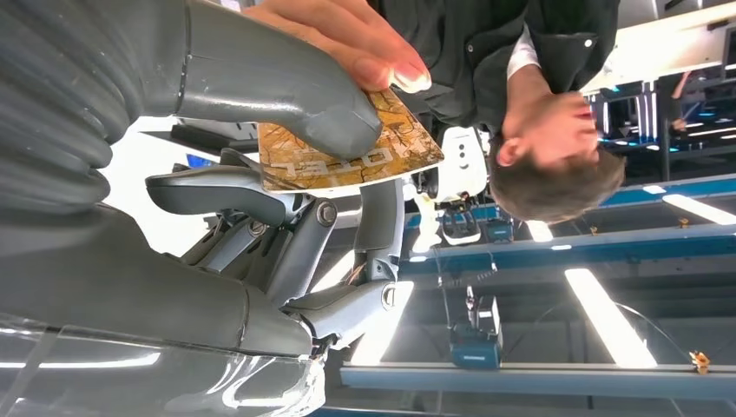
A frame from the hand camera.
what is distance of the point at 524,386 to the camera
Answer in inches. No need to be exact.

85 in.

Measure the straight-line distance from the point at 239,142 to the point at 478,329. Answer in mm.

1642 mm.

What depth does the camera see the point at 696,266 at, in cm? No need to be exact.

324 cm.

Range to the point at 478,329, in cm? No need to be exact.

212 cm.

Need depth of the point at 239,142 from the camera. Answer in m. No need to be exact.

1.25 m.

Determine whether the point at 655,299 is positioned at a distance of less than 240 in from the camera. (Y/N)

Y.

